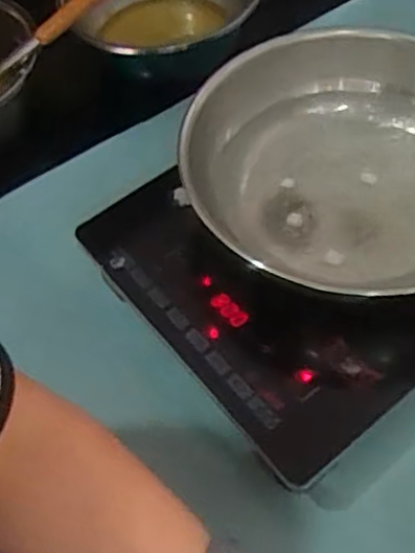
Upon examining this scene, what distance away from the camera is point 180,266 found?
2.177 ft

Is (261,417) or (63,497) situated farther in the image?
(261,417)

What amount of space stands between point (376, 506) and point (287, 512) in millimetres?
74

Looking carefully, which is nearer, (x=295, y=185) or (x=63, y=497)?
(x=63, y=497)

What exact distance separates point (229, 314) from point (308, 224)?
0.111m

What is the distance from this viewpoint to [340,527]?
60.4 centimetres

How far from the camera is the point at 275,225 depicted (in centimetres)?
66.2

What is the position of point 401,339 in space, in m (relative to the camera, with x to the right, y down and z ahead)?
(0.181, 0.058, 0.676)

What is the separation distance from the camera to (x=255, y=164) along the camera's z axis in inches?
27.24

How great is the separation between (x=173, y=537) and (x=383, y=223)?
0.379 metres

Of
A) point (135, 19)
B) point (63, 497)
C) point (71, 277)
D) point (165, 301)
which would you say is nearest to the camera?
point (63, 497)

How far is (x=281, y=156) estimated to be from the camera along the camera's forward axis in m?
0.699

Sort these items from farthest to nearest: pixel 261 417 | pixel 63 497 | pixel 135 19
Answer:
pixel 135 19 → pixel 261 417 → pixel 63 497

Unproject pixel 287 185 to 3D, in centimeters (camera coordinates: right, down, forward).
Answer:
(7.8, -8.8, 68.6)

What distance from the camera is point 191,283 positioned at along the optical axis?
0.652 meters

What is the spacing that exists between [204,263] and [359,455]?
0.701 feet

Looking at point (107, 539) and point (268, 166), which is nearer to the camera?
point (107, 539)

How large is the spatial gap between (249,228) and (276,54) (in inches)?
7.42

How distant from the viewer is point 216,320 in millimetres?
634

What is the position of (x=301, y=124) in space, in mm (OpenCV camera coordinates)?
(96, -155, 722)

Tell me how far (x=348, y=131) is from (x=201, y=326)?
259mm

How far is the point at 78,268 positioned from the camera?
0.759 metres

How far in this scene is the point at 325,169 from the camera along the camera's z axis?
693mm
